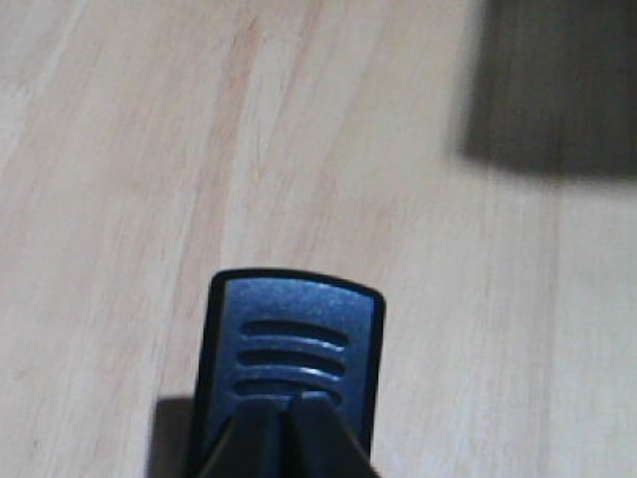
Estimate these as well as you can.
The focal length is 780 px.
(1) how far away is the spot at pixel [399, 104] from the spot at pixel [71, 477]
Measure in millimetres.
Solution: 157
(2) In the actual world, the spot at pixel [376, 264] is how far from the spot at pixel [18, 32]? Measure in millimetres.
Solution: 141
(3) I want to know how far the spot at pixel [513, 133] is from the camera. Measure in millimetres.
Solution: 267
(4) Compute the depth of the spot at pixel [376, 264] in camera coordinates. Measure in millimetres.
Solution: 234
(5) what's the gap in depth from the spot at pixel [71, 477] to the spot at pixel [432, 56]
Measure in millimetres.
Solution: 91
(6) I want to know how far the spot at pixel [18, 32] is from the camera. Measure in millimetres.
Solution: 257
(7) Estimate how far from the lens the spot at pixel [399, 104] is. Measure in millimetres.
Solution: 268
(8) I want to know how far the spot at pixel [513, 133] is from the spot at pixel [432, 56]. Measure in millimetres.
Solution: 41
